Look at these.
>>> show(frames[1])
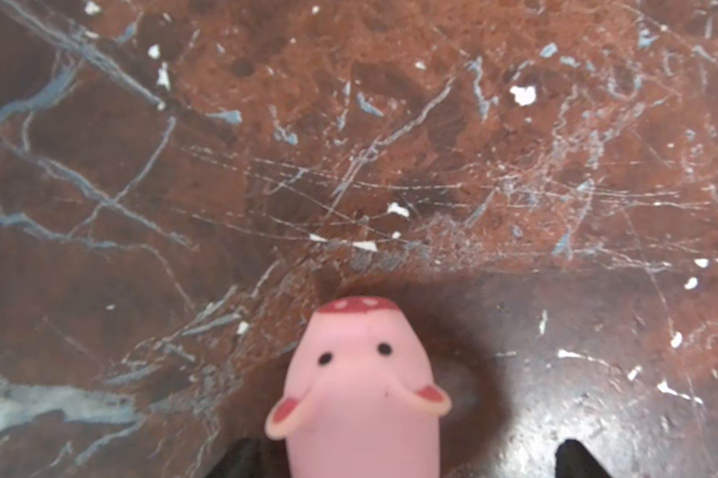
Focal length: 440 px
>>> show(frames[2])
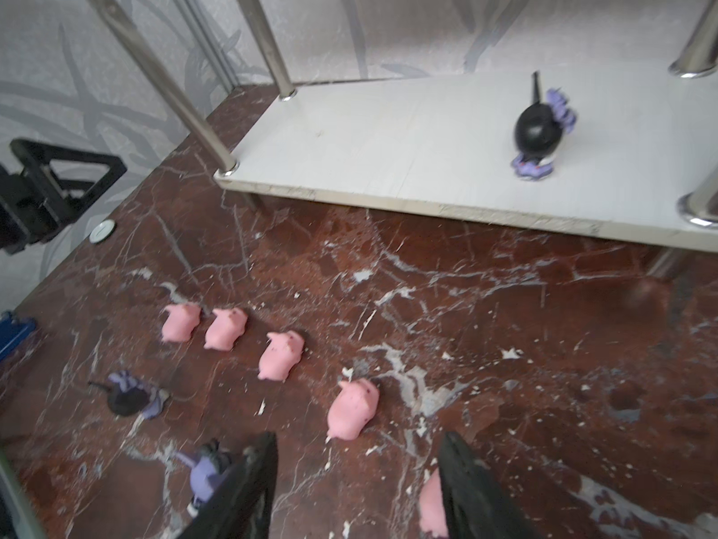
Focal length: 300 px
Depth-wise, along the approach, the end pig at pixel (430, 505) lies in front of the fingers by 2 inches.
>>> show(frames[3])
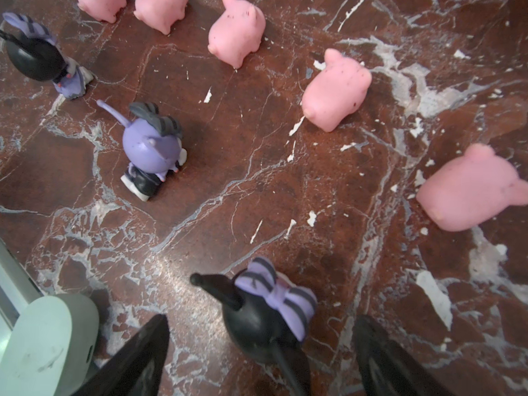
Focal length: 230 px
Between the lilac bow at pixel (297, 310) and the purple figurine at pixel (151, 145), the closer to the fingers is the lilac bow.
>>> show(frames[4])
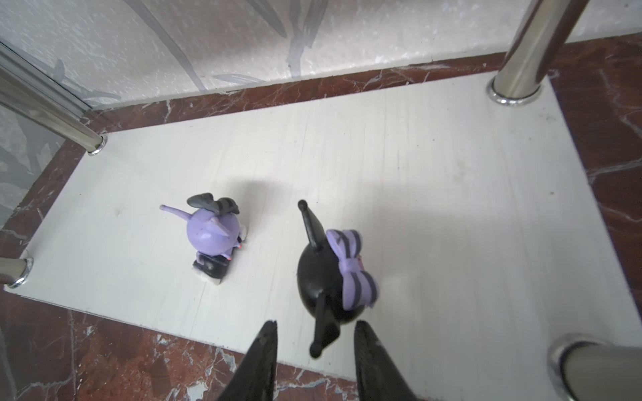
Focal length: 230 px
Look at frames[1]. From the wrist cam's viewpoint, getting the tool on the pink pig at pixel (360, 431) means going up.
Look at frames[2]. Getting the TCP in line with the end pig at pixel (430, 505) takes 2 inches to the right and 5 inches down.
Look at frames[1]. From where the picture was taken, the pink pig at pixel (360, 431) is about 3 inches away.
